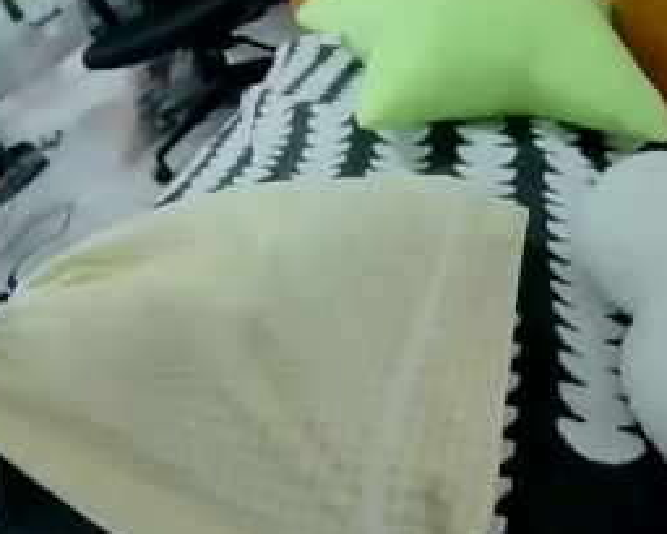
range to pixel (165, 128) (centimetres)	158.9
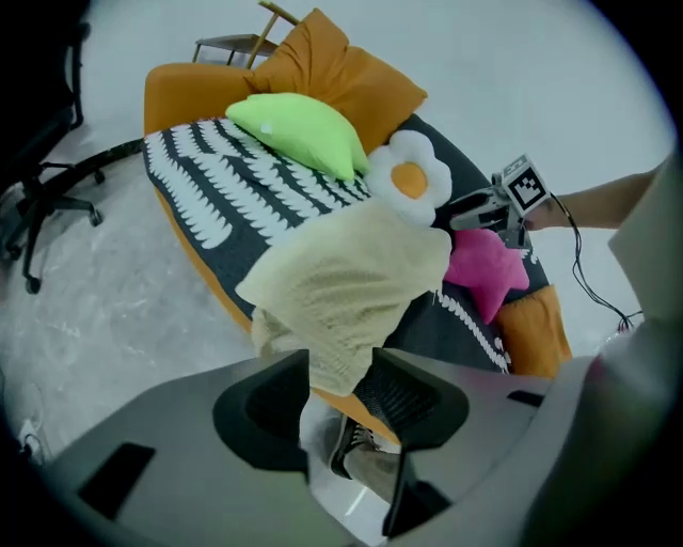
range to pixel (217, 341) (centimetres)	37.6
